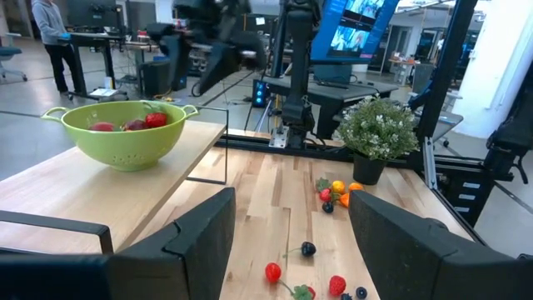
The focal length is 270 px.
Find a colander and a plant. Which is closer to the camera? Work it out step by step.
Colander: at (125, 132), depth ≈ 30.6 cm
Plant: at (376, 129), depth ≈ 62.8 cm
Compare the depths: 30.6 < 62.8
Answer: colander
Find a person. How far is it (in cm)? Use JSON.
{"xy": [51, 33], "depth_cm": 312.7}
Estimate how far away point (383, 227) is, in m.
0.080
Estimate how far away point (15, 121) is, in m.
2.765
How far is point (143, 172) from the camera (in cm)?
36.1
